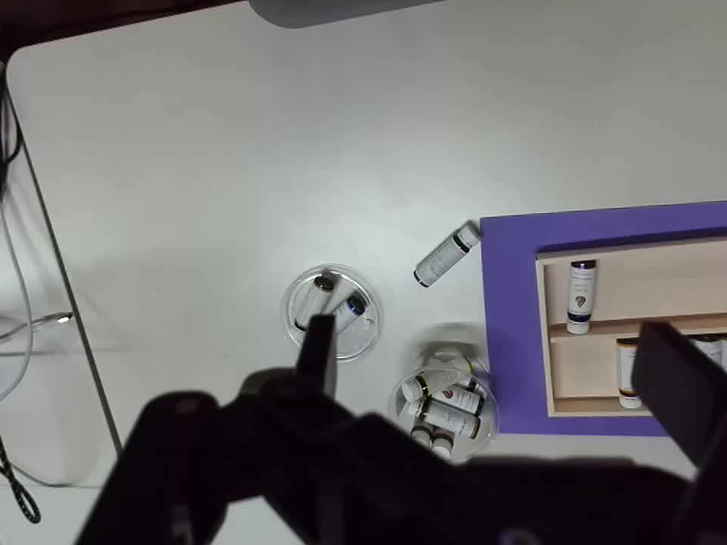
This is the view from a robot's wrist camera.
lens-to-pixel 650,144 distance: 52.1 centimetres.
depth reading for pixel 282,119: 59.5 centimetres.
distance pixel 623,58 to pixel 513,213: 17.3 centimetres.
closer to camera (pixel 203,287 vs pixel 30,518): Pixel 203,287.
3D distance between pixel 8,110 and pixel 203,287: 30.1 centimetres.
